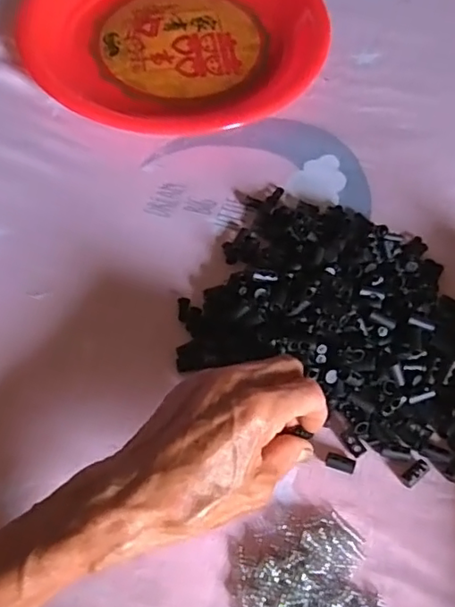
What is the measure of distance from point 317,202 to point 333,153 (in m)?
0.06

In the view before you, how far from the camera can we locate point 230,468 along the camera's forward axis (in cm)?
27.6

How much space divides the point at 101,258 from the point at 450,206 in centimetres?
26.8

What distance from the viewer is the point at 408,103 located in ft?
1.64

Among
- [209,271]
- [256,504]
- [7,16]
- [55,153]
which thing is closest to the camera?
[256,504]

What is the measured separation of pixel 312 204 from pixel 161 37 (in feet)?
0.73

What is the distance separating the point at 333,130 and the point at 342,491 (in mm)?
296

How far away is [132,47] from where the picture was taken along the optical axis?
0.53m

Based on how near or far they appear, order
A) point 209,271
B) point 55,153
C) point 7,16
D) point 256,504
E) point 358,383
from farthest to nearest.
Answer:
point 7,16
point 55,153
point 209,271
point 358,383
point 256,504

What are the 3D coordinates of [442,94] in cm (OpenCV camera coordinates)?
(19.0, -18.4, 50.3)

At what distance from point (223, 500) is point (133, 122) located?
0.33 meters

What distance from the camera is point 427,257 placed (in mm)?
417

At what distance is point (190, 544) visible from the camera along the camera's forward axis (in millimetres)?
325

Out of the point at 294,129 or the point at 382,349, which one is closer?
the point at 382,349

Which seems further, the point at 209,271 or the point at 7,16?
the point at 7,16

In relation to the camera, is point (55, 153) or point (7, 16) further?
point (7, 16)

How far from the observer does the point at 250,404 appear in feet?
0.92

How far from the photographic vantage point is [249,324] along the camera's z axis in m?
0.38

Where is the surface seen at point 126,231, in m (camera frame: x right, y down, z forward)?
(-0.074, -0.052, 0.431)

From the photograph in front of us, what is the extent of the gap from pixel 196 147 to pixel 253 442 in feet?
0.92

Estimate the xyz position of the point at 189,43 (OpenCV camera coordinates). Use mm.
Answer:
(-33, -231, 530)

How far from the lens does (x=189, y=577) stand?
0.32 meters

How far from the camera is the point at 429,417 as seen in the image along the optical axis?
1.150ft
